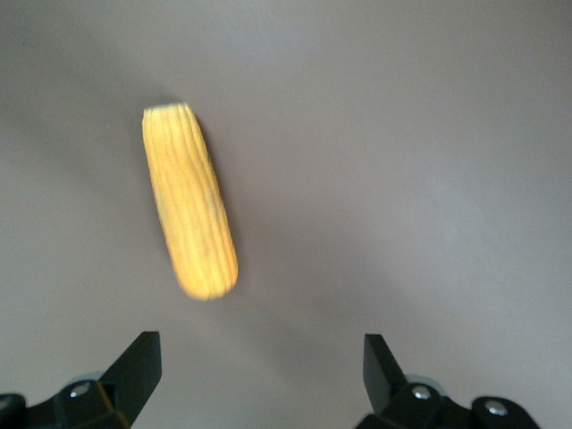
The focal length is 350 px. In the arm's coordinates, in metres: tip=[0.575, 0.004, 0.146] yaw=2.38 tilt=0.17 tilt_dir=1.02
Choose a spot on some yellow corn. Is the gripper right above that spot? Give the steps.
Yellow corn: at (183, 180)
Going straight down, the gripper lands at: (268, 235)
Error right in the image: about -0.059 m
Error up in the image: about 0.057 m
Image right, in the arm's axes = (cos(yaw), sin(yaw)) = (cos(2.38), sin(2.38)) = (-0.724, 0.690)
Image up, in the arm's axes = (-sin(yaw), cos(yaw)) = (-0.690, -0.724)
Move = error right * image right + error up * image up = -0.059 * (-0.724, 0.690) + 0.057 * (-0.690, -0.724) = (0.003, -0.082) m
Goal = tip + move = (0.575, 0.004) + (0.003, -0.082) = (0.578, -0.078) m
Length of the move = sqrt(0.003^2 + (-0.082)^2) = 0.082 m
Lined up (within 0.02 m)? 0.082 >= 0.02, so no
